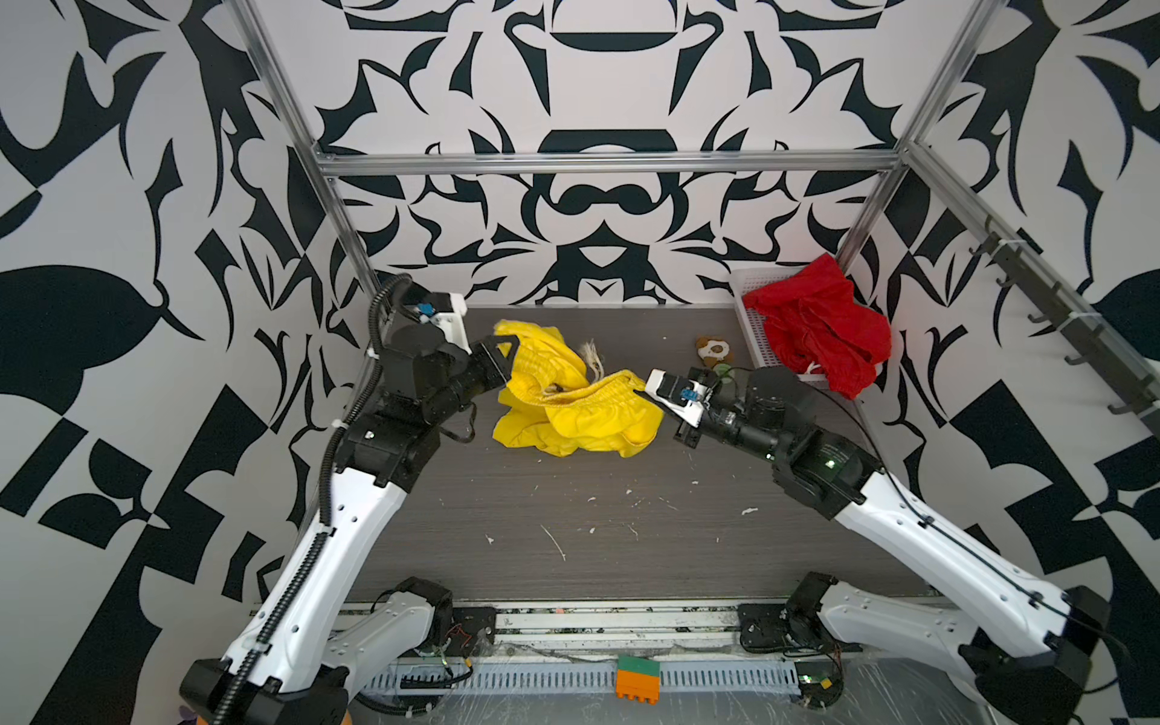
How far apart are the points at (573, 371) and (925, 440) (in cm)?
72.2
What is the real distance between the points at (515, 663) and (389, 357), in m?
0.55
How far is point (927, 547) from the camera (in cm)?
44.0
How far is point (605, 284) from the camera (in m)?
1.24
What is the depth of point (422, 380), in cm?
49.3
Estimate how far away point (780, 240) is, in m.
1.14
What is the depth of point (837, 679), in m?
0.71
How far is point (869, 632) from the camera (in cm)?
57.8
